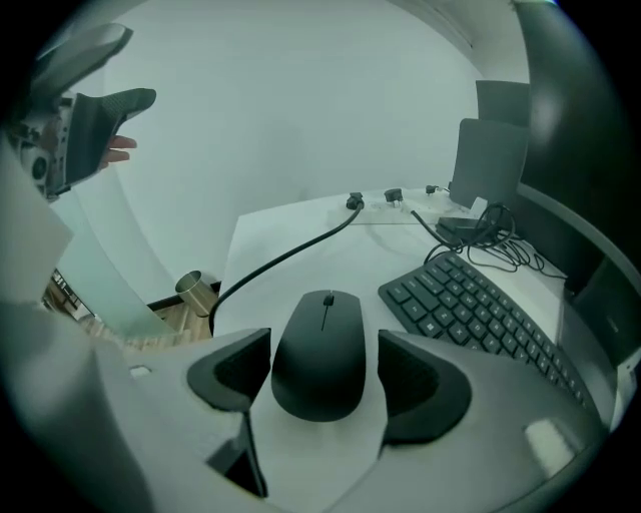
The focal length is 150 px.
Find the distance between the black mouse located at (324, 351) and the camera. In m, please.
Approximately 0.080 m
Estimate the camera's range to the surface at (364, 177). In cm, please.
Approximately 108.5 cm
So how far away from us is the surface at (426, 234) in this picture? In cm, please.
Approximately 23.7 cm
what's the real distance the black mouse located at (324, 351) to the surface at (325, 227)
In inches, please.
Approximately 9.2 in
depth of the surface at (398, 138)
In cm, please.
Approximately 98.5 cm
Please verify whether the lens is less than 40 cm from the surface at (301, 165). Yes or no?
No
